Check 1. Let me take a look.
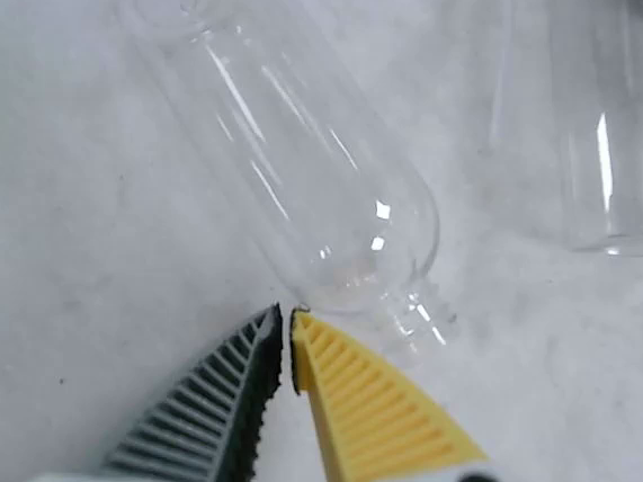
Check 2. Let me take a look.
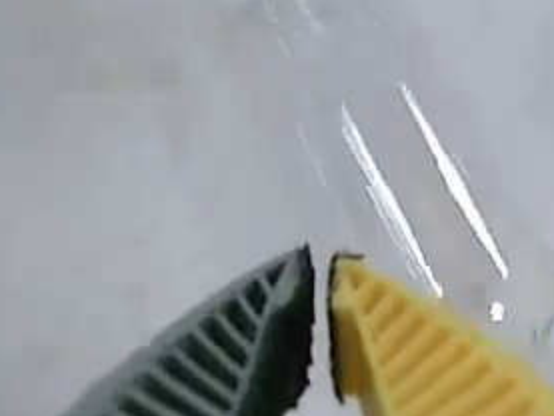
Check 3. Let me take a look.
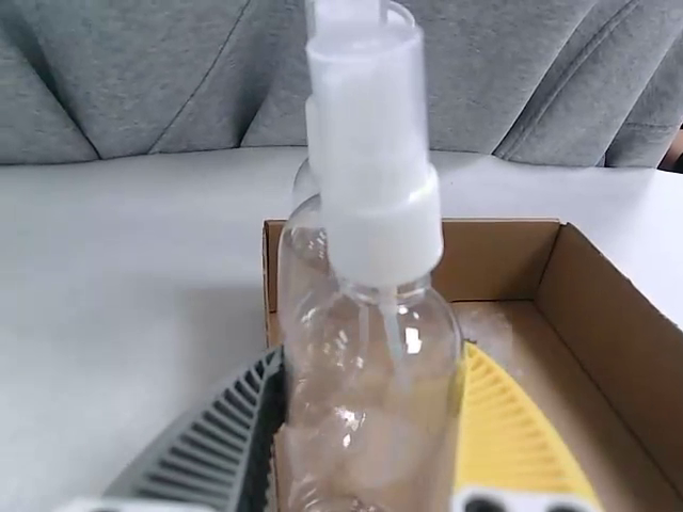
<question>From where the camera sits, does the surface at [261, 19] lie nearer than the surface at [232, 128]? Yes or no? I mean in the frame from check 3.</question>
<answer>Yes.</answer>
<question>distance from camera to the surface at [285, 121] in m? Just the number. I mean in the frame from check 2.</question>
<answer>0.23</answer>
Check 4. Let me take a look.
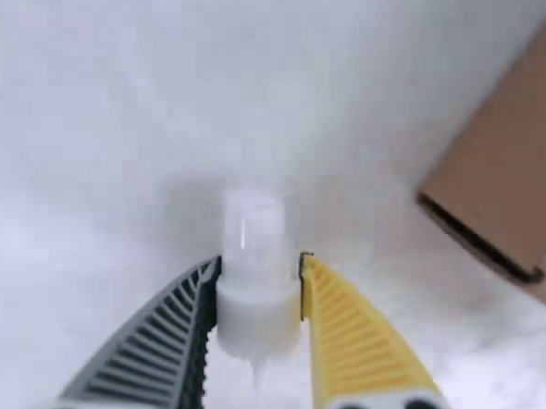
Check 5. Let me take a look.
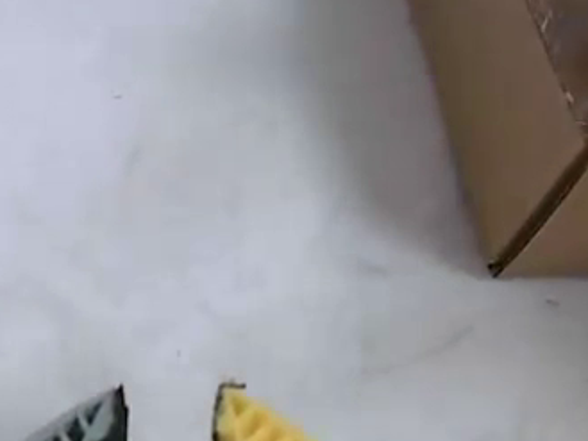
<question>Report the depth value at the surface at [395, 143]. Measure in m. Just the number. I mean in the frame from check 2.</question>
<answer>0.23</answer>
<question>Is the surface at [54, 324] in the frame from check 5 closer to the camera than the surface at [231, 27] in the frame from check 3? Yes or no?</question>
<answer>Yes.</answer>
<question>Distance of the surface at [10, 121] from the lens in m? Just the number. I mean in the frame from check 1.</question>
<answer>0.17</answer>
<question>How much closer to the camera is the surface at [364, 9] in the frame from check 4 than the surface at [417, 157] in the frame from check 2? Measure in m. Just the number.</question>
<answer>0.11</answer>
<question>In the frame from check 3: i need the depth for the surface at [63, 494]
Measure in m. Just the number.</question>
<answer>0.17</answer>
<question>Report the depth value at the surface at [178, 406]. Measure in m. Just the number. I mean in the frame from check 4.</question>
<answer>0.08</answer>
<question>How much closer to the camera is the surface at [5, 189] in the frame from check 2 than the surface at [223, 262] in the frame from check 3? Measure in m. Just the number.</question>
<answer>0.06</answer>
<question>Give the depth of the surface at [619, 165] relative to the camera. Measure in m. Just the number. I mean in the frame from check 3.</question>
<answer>0.45</answer>
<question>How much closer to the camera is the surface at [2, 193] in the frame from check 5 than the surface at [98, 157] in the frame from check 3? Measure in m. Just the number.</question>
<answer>0.20</answer>
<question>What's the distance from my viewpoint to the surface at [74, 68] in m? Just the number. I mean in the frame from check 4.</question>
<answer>0.11</answer>
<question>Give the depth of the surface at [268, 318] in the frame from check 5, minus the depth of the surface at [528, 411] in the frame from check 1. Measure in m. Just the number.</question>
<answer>0.03</answer>
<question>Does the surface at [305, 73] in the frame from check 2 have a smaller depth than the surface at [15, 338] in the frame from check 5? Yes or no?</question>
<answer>No.</answer>
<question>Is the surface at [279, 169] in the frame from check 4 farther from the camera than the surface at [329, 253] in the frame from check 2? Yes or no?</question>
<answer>No.</answer>
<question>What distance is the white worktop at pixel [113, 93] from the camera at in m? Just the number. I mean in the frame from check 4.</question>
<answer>0.12</answer>
